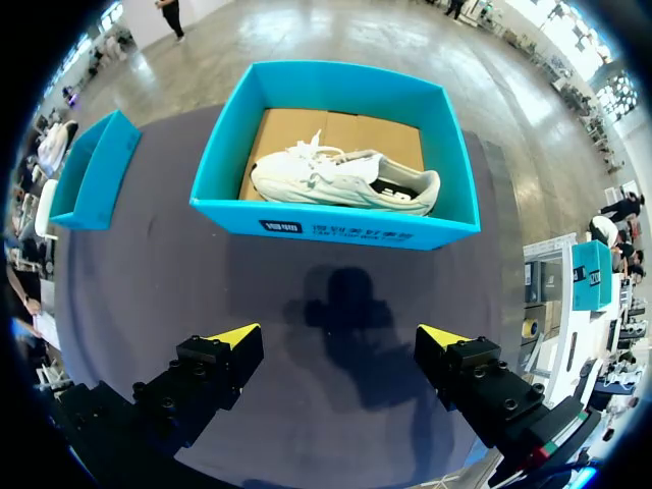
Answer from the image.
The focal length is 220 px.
Q: Can you tell me which is farther away, the spot at (483,128) or the spot at (203,226)?
A: The spot at (483,128)
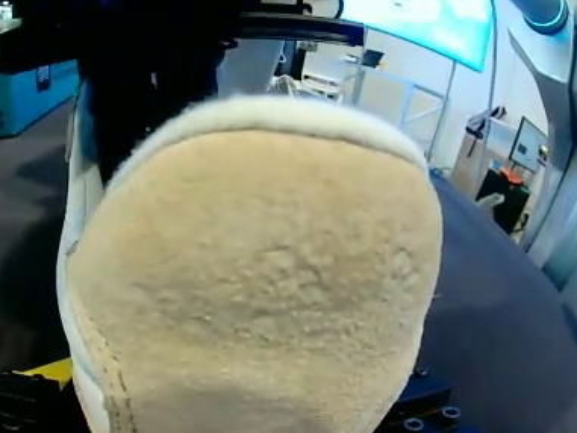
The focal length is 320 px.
Q: Can you tell me which is farther away, the spot at (436,392) or the spot at (388,58)?
A: The spot at (388,58)
